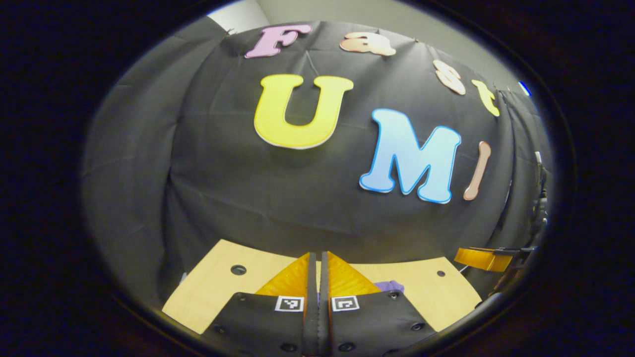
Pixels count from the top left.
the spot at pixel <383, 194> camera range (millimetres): 488
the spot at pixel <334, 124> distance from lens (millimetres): 439
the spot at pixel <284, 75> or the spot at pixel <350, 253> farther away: spot at pixel <350, 253>
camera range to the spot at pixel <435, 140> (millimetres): 442
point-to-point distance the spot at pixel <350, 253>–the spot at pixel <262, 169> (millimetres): 474
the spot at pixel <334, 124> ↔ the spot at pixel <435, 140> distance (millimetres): 383
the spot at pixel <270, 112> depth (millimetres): 436
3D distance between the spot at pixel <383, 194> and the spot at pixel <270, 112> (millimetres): 471
